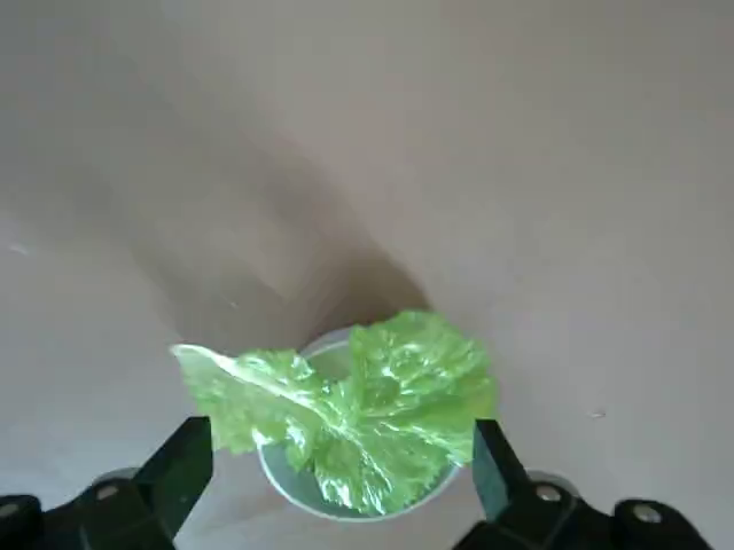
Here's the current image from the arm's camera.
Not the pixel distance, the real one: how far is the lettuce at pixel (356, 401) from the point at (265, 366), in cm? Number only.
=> 4.7
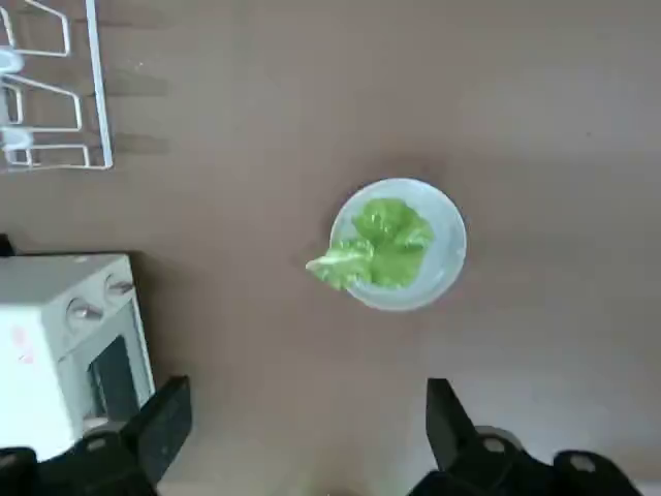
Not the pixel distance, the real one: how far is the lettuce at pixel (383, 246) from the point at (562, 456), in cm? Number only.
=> 46.0
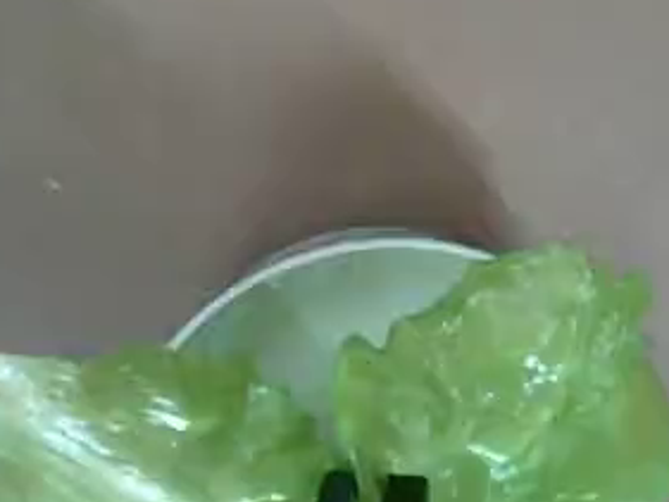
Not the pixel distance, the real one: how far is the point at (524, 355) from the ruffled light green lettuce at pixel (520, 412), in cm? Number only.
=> 1.0
